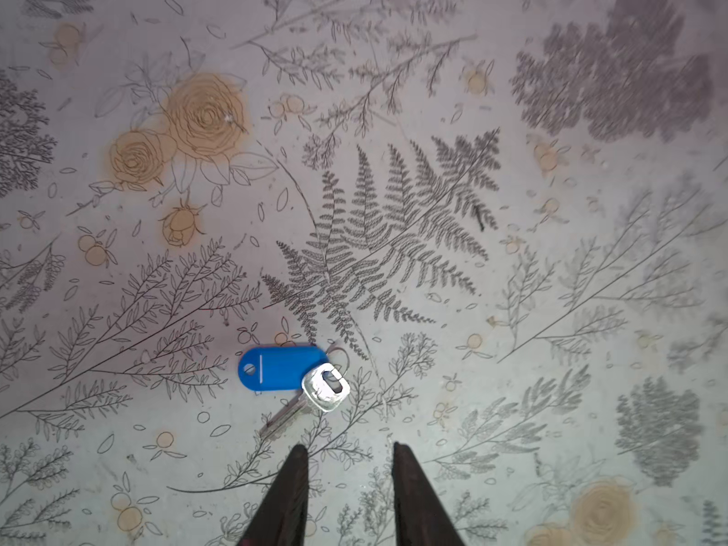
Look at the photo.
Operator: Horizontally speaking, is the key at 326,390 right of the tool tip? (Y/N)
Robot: N.
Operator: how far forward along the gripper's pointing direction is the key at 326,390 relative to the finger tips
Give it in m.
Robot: 0.064 meters.
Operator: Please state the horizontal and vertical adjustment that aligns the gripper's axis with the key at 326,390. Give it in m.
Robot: Left: 0.013 meters and down: 0.034 meters.
